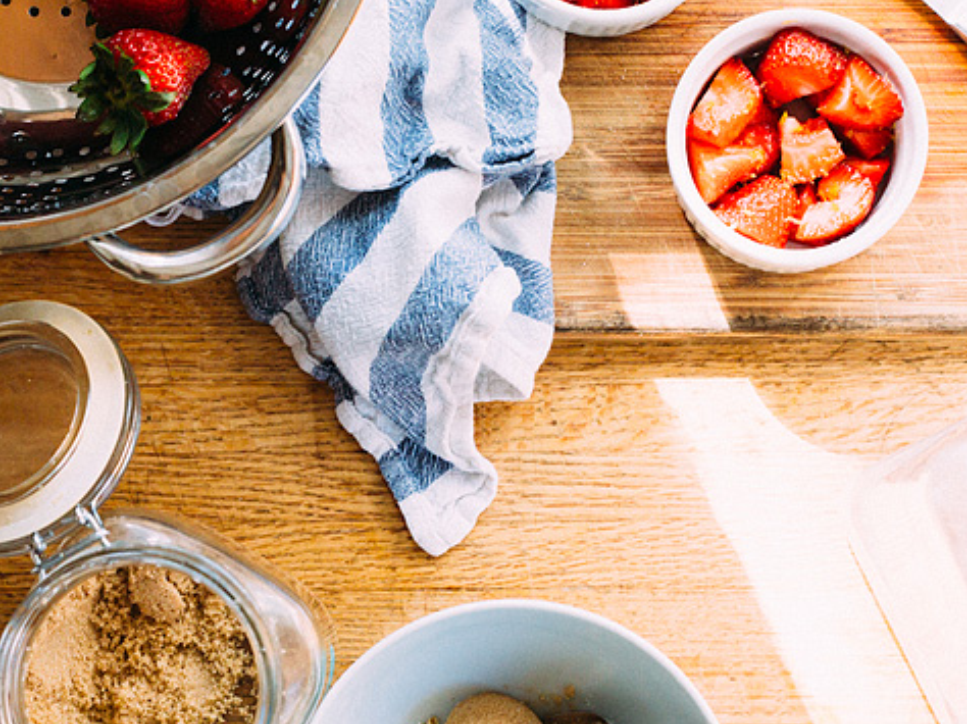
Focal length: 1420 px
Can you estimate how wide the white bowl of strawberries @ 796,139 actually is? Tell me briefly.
Approximately 9.6 centimeters.
